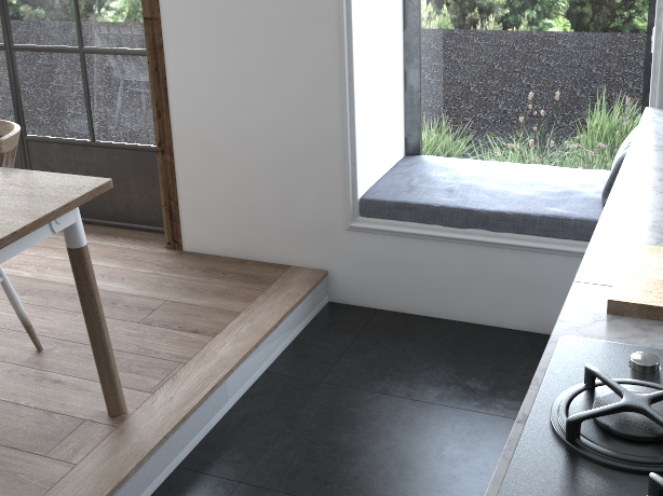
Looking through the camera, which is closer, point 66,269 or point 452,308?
point 452,308

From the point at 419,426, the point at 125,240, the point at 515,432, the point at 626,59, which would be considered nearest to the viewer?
the point at 515,432

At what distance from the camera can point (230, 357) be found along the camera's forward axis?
3258 mm

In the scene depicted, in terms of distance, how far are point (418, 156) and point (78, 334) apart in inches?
64.4

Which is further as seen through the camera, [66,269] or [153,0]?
[66,269]

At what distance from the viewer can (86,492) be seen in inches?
102

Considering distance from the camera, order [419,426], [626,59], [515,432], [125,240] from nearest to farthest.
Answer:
[515,432] < [419,426] < [626,59] < [125,240]

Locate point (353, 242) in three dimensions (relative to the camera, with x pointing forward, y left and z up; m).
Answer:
(3.80, -0.09, 0.02)

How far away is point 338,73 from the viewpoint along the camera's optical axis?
3.55 meters

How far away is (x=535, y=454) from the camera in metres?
1.42

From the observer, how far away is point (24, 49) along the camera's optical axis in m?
4.25

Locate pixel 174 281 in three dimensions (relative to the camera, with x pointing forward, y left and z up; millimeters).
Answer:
(3842, 633, -137)

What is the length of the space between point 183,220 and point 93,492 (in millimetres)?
1672

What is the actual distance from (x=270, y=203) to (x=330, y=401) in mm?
977

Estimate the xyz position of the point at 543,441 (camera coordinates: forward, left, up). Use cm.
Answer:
(145, -31, -28)

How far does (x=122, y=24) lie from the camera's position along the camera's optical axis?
4.00 metres

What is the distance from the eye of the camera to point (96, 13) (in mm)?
4029

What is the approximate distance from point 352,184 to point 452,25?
2.70 feet

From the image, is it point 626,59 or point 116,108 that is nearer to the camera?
point 626,59

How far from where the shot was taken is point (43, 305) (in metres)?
3.68

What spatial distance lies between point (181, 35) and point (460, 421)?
72.4 inches

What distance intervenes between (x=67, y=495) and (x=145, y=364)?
70 cm

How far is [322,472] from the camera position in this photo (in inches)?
114
